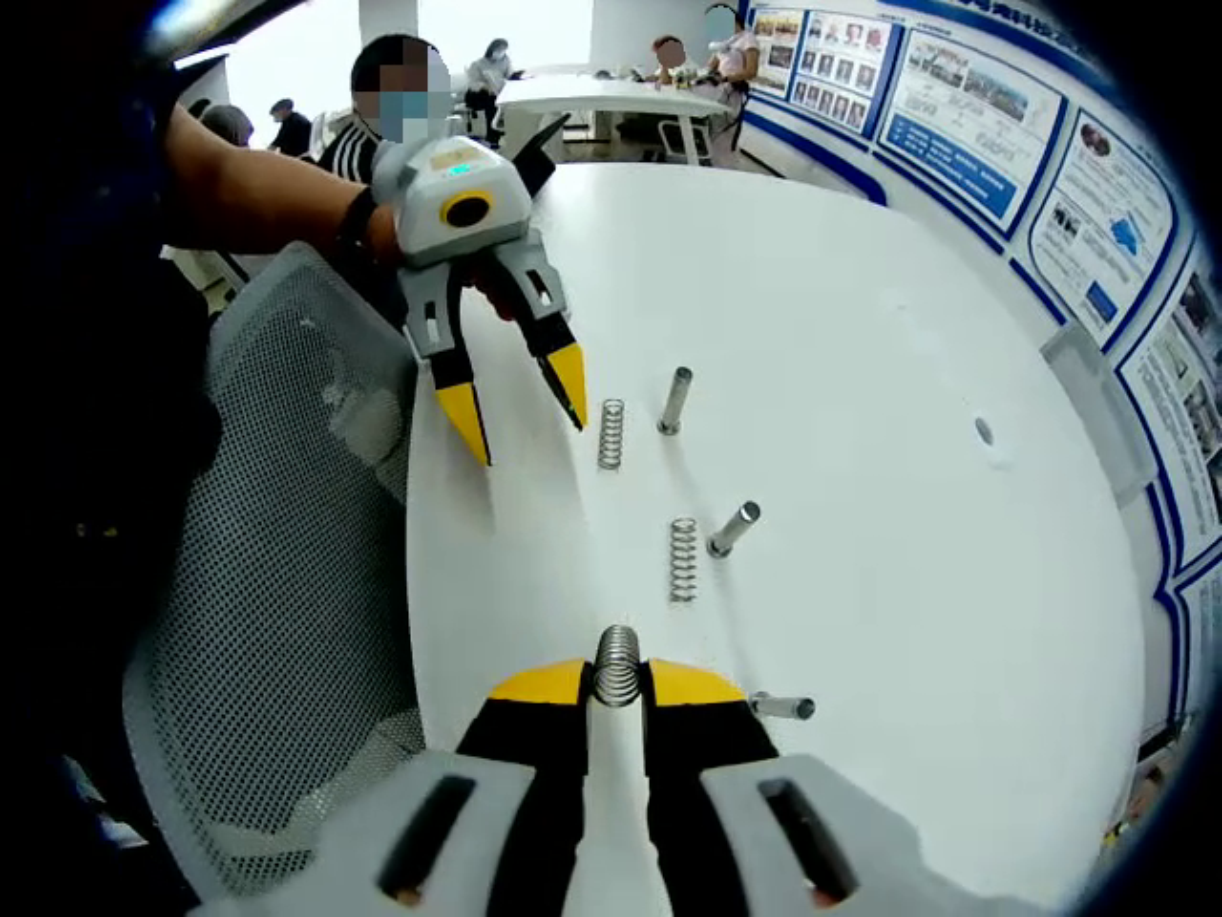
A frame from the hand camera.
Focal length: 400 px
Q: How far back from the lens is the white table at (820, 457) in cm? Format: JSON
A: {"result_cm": 29.1}
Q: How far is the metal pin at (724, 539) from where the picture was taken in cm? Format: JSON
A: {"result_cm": 23.0}
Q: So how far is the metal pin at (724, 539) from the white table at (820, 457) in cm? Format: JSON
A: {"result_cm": 12.5}
